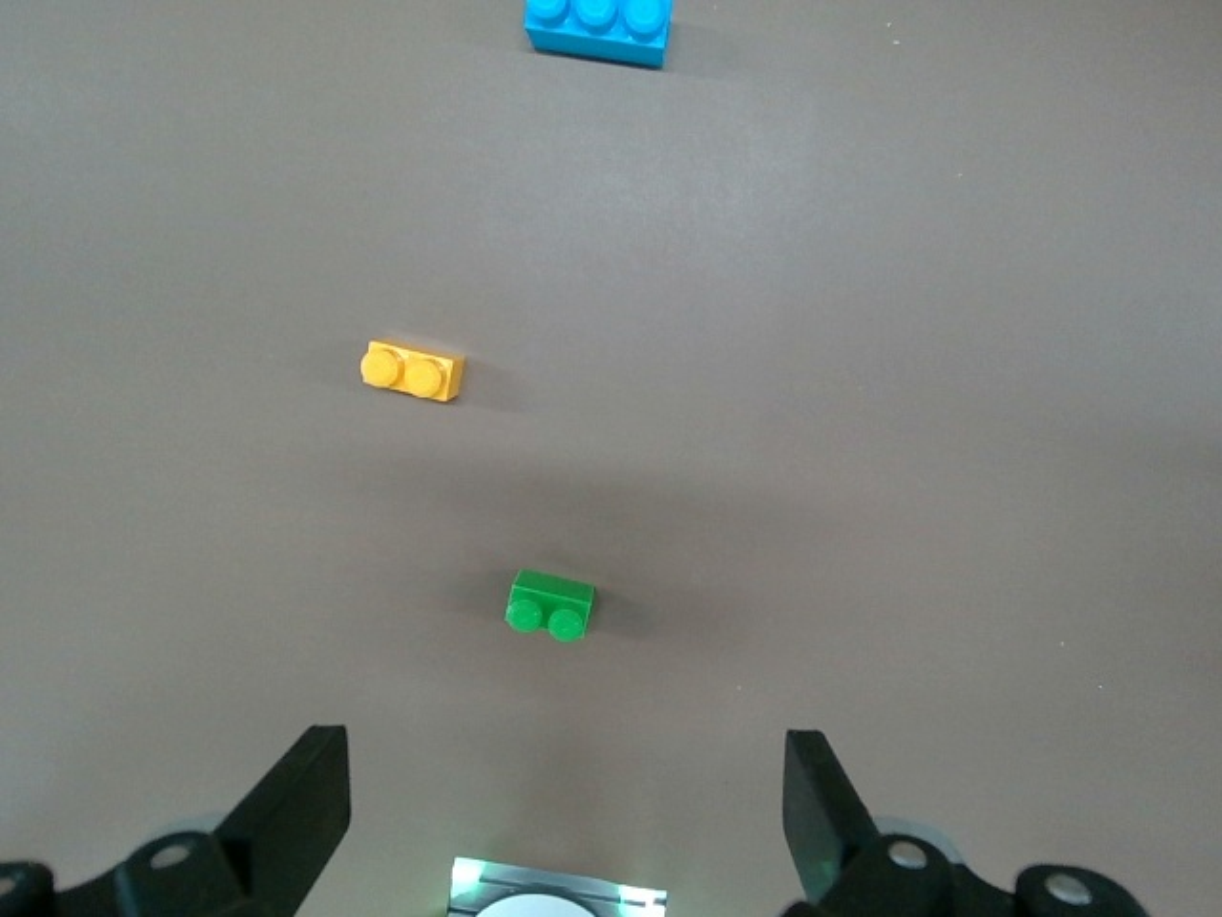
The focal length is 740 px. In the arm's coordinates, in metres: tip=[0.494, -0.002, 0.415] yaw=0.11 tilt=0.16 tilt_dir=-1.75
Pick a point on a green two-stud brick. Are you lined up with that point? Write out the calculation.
Green two-stud brick: pixel (545, 600)
Spot straight below the gripper: (627, 417)
Error right in the image ≈ -0.064 m
Error up in the image ≈ -0.133 m
Image right, in the arm's axes = (cos(yaw), sin(yaw)) = (cos(0.11), sin(0.11)) = (0.994, 0.110)
Image up, in the arm's axes = (-sin(yaw), cos(yaw)) = (-0.110, 0.994)
Move = error right × image right + error up × image up = -0.064 × (0.994, 0.110) + (-0.133) × (-0.110, 0.994) = (-0.049, -0.139) m
Target = tip + move = (0.494, -0.002) + (-0.049, -0.139) = (0.445, -0.141) m
Distance to move = √((-0.049)² + (-0.139)²) = 0.147 m
Lined up (within 0.02 m)? 0.147 ≥ 0.02, so no
